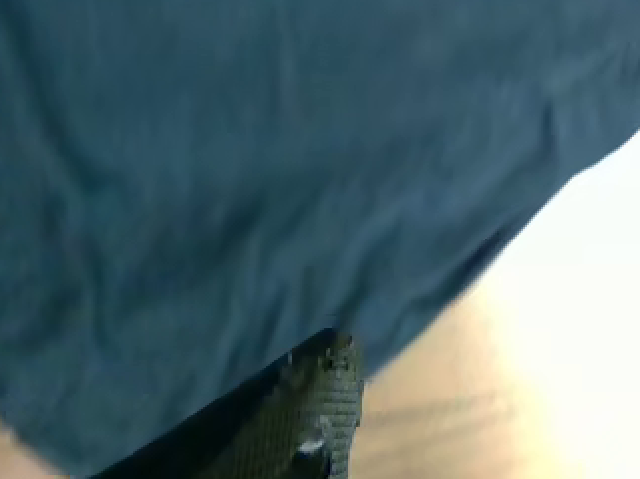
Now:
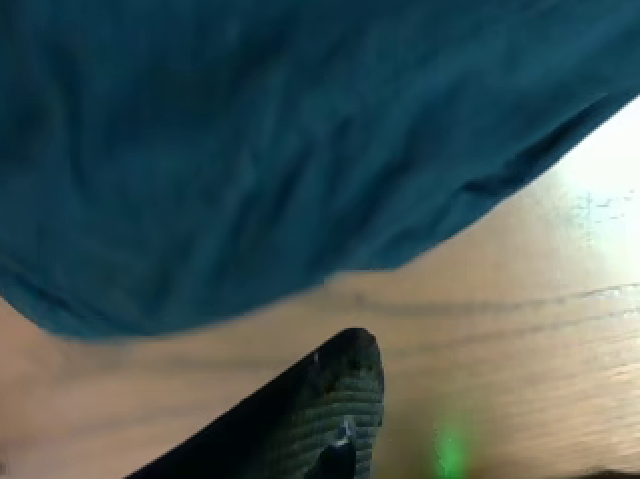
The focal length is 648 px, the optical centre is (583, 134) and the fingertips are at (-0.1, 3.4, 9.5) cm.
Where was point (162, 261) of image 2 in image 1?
[170, 402]
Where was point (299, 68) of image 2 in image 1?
[271, 232]
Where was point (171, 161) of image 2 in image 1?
[175, 318]
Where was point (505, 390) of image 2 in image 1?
out of view
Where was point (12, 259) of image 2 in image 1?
[42, 420]
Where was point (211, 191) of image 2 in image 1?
[207, 338]
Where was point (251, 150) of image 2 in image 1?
[237, 301]
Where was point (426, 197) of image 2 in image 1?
[383, 313]
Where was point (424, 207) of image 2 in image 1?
[383, 322]
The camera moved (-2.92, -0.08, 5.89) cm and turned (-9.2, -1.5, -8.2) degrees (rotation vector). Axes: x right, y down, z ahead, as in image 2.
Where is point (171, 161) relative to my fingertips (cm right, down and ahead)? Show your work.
Match in image 1: (175, 318)
Lens distortion: small, but the point shifts too little to triangulate reliably
Estimated depth: about 18.9 cm
Right of the camera = (x - centre x) * depth / focal length = (171 - 583) * 18.9 / 648 = -12.0 cm
Down from the camera = (y - centre y) * depth / focal length = (161 - 134) * 18.9 / 648 = 0.8 cm
Offset = (right, down, depth) - fingertips = (-12.0, 0.8, 18.9) - (-0.1, 3.4, 9.5) = (-11.9, -2.6, 9.4) cm
Would the fingertips close on that exact spot? no
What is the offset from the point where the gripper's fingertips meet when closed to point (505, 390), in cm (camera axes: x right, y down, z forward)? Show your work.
Match in image 1: out of view, so can't triangulate
Estimated depth: about 26.1 cm
Right of the camera = (x - centre x) * depth / focal length = (505 - 583) * 26.1 / 648 = -3.1 cm
Down from the camera = (y - centre y) * depth / focal length = (390 - 134) * 26.1 / 648 = 10.3 cm
Offset = (right, down, depth) - fingertips = (-3.1, 10.3, 26.1) - (-0.1, 3.4, 9.5) = (-3.0, 6.9, 16.6) cm
Would the fingertips close on that exact spot? no
